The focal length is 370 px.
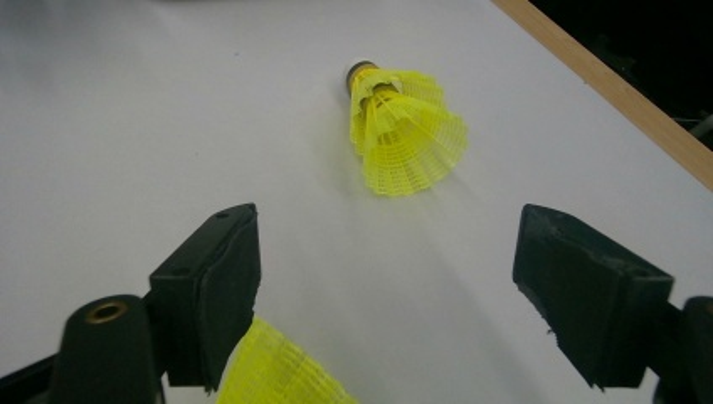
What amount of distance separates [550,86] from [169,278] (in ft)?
1.196

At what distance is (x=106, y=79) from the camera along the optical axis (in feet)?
0.776

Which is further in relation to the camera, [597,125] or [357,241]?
[597,125]

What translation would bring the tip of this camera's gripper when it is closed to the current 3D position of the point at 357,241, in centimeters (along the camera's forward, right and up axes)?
(9.8, -0.8, -1.6)

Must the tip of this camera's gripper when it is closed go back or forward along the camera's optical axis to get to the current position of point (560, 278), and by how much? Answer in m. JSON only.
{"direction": "back", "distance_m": 0.034}

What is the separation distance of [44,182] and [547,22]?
51.0cm

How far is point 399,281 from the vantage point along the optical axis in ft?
0.664

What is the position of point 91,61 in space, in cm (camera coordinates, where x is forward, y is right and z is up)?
(24.3, -17.7, 9.4)

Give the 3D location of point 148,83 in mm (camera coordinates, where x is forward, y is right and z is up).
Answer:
(242, -138, 79)

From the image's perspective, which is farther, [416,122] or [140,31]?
[140,31]

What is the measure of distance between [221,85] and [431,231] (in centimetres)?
17.4

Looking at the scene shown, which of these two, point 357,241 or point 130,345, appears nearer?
point 130,345

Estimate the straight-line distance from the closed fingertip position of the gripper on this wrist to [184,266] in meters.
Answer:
0.061

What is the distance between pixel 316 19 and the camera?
318 mm

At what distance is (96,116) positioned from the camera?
0.220m

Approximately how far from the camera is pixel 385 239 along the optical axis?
21.5 centimetres

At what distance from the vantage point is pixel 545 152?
0.284 m

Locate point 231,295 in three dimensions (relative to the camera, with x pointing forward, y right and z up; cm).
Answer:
(7.7, -2.6, -2.0)

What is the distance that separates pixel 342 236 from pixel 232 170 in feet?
0.252

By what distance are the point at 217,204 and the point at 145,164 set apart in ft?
0.163

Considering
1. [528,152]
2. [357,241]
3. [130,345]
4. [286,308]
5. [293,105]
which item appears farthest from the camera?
[528,152]

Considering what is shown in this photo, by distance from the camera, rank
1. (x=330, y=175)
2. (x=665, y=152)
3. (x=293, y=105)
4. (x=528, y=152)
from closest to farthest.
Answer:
(x=330, y=175) < (x=293, y=105) < (x=528, y=152) < (x=665, y=152)

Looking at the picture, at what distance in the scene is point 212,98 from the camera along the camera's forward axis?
246 mm

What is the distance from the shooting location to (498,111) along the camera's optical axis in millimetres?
300

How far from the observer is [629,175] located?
0.948 feet

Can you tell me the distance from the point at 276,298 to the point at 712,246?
12.18 inches

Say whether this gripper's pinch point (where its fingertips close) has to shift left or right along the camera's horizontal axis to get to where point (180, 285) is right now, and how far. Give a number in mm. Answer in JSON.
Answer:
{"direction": "left", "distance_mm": 39}
